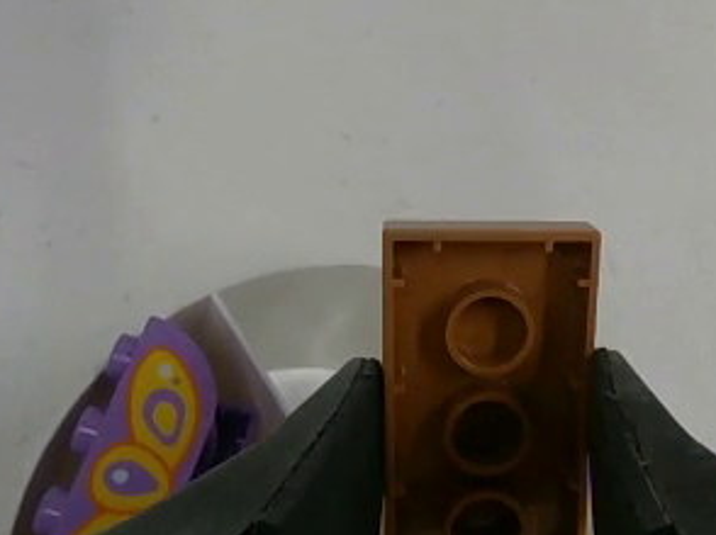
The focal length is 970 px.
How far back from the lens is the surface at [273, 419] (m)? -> 0.214
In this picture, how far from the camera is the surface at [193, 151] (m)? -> 0.349
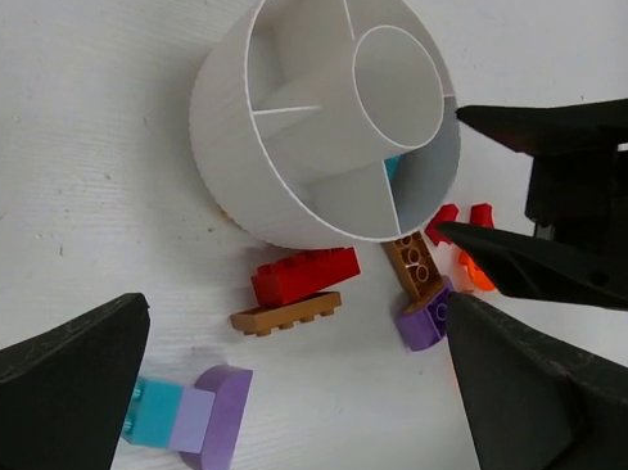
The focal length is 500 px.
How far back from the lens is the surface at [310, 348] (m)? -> 0.342
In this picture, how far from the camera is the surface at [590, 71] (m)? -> 0.627
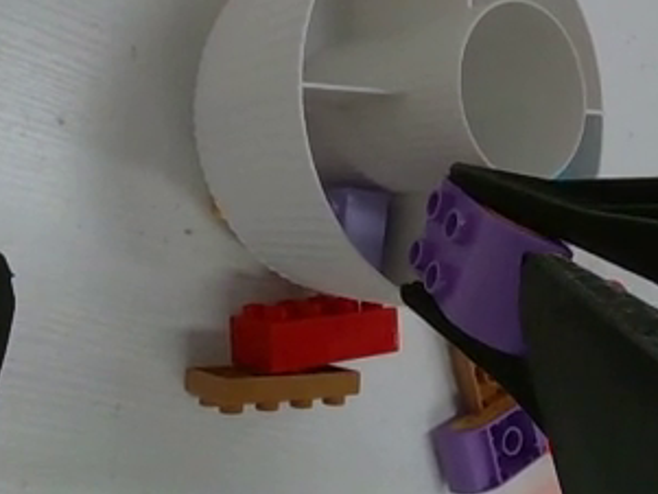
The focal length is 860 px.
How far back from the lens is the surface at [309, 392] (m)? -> 0.339
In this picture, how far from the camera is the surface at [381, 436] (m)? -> 0.400
